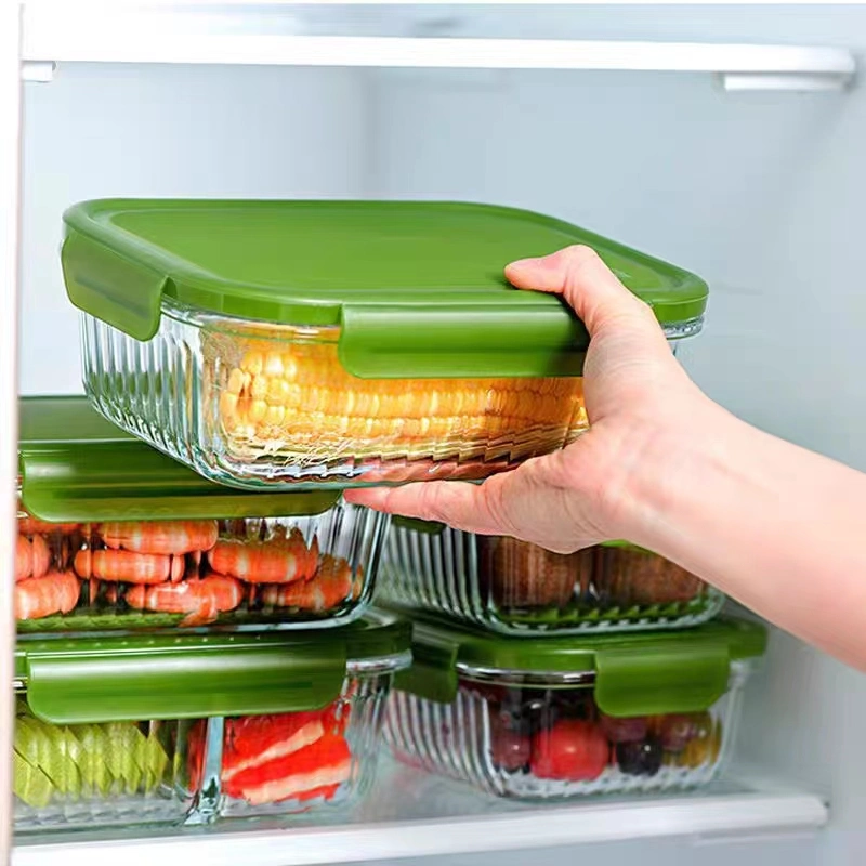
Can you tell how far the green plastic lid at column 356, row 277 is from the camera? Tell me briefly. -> The green plastic lid at column 356, row 277 lies at roughly 84.0 cm from the camera.
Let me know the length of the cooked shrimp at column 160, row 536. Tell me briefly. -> Taking its longest dimension, the cooked shrimp at column 160, row 536 measures about 4.4 cm.
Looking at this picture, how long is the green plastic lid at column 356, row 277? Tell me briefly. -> End to end, the green plastic lid at column 356, row 277 spans about 22.5 cm.
